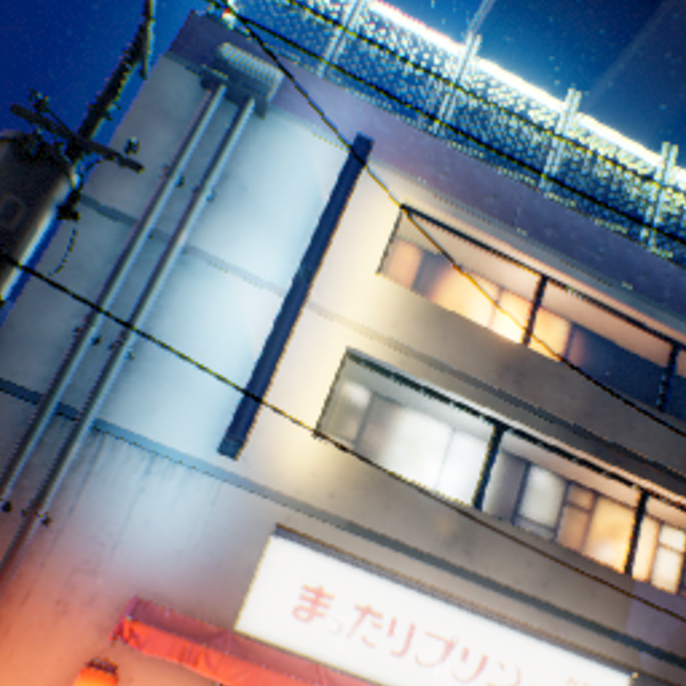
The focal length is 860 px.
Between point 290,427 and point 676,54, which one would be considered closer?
point 290,427

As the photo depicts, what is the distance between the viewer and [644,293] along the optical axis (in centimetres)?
1532

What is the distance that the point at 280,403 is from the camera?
41.6 feet

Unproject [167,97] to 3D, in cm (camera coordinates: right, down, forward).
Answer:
(-266, -375, 1416)

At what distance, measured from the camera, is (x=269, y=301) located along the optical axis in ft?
43.5

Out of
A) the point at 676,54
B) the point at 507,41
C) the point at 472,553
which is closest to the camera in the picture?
the point at 472,553

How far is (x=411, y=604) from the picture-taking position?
12.2m

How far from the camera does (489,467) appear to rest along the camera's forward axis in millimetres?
13359

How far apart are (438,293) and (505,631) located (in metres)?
6.01

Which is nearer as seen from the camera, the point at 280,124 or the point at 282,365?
the point at 282,365

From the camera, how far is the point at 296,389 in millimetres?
12826

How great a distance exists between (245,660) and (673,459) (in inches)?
319

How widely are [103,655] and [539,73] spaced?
83.8 ft

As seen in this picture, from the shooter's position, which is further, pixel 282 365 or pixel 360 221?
pixel 360 221

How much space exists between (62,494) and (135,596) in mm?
1668

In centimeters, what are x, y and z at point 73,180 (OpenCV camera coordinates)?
(-274, -163, 941)

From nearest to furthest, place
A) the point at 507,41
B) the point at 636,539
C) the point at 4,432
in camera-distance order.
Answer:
the point at 4,432 → the point at 636,539 → the point at 507,41

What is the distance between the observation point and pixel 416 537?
12.4 metres

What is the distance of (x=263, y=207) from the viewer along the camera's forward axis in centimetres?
1386

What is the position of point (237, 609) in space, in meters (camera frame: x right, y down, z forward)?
(-1.39, 3.61, 11.38)

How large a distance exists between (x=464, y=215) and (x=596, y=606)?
686cm

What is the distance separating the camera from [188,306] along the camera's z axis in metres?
12.9

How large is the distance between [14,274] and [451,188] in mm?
8240
